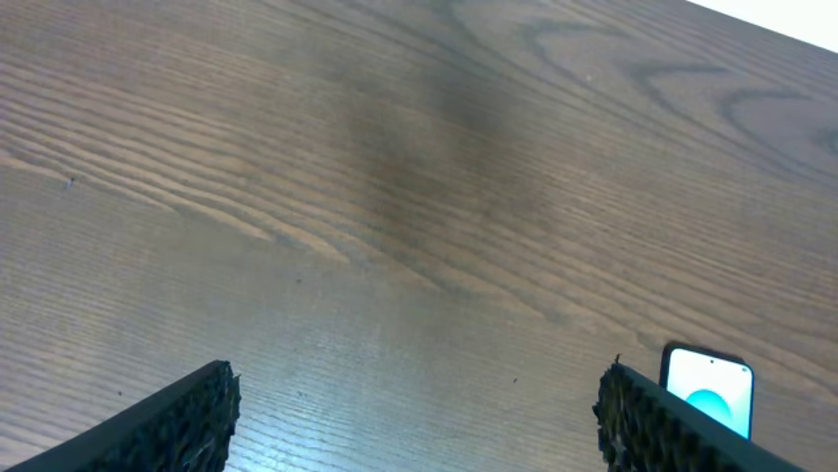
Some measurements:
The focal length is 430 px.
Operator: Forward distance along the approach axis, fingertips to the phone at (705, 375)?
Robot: Approx. 7.3in.
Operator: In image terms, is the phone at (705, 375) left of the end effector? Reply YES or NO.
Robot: NO.
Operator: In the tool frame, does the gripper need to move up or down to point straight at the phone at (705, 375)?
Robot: Down.
